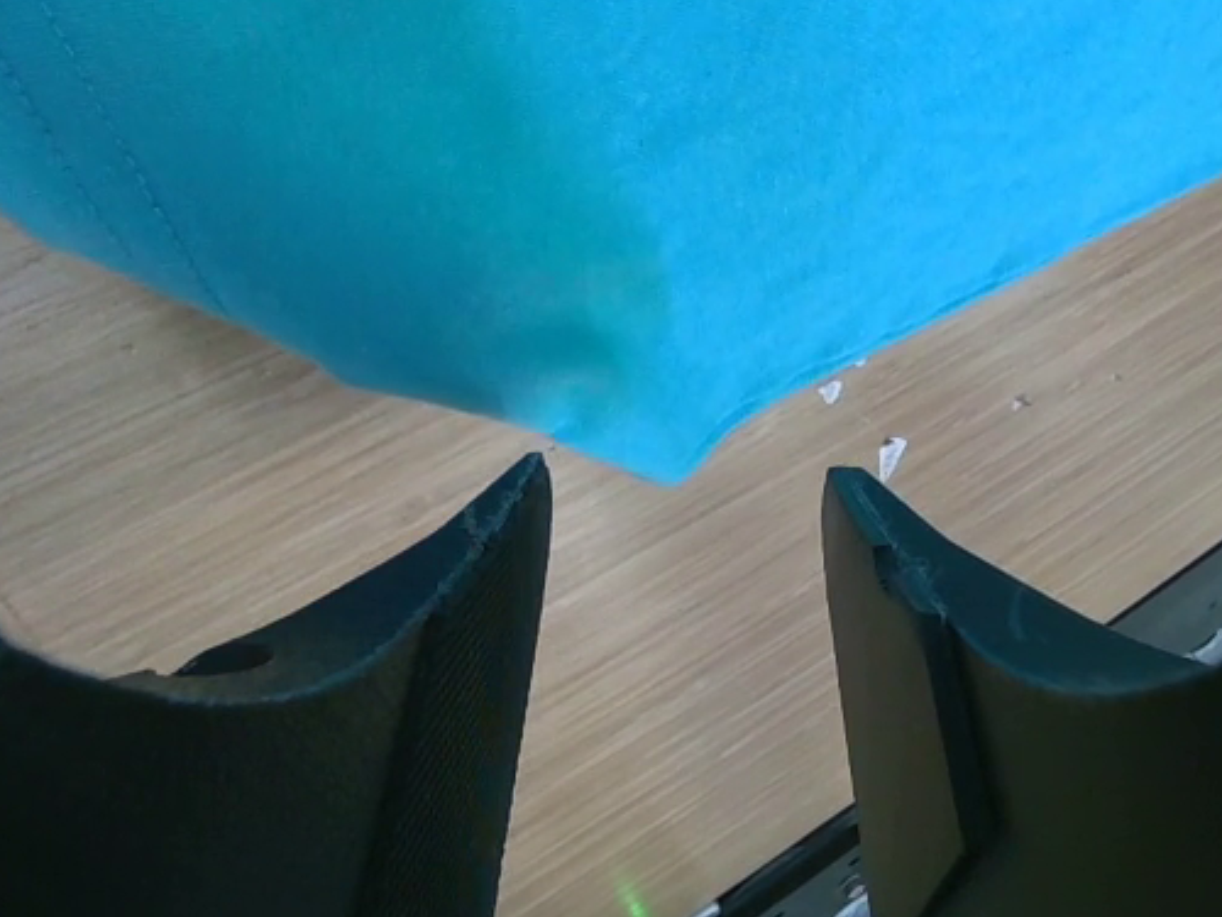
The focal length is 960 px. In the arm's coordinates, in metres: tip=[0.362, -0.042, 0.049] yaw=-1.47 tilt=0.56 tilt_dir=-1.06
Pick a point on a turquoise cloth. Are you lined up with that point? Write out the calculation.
Turquoise cloth: at (582, 103)
Where the gripper would land: (593, 355)
Error right in the image: about 0.002 m
Error up in the image: about 0.047 m
Image right, in the arm's axes = (cos(yaw), sin(yaw)) = (cos(-1.47), sin(-1.47)) = (0.101, -0.995)
Image up, in the arm's axes = (-sin(yaw), cos(yaw)) = (0.995, 0.101)
Move = error right * image right + error up * image up = 0.002 * (0.101, -0.995) + 0.047 * (0.995, 0.101) = (0.047, 0.003) m
Goal = tip + move = (0.362, -0.042) + (0.047, 0.003) = (0.409, -0.039) m
Distance to move = sqrt(0.047^2 + 0.003^2) = 0.047 m
Lined up (within 0.02 m)? 0.047 >= 0.02, so no
